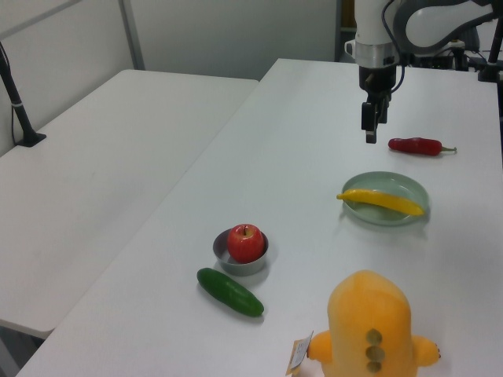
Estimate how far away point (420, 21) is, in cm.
79.3
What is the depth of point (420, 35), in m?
0.805
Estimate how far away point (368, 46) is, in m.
0.929
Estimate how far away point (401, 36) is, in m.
0.827
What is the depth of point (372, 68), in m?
0.965
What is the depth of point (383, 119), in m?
1.104
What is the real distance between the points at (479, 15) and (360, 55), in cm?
23.3
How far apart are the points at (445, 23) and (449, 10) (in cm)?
2.0
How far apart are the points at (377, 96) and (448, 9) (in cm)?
24.2
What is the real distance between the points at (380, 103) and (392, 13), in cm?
18.9
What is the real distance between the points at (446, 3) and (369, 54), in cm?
18.3
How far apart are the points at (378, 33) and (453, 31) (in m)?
0.151
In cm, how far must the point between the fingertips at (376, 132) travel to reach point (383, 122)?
4.3
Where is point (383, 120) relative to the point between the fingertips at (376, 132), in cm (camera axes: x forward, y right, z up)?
2.4, 2.1, 3.0
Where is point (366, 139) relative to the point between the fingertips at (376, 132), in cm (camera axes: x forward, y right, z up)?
-3.6, -3.2, -2.0
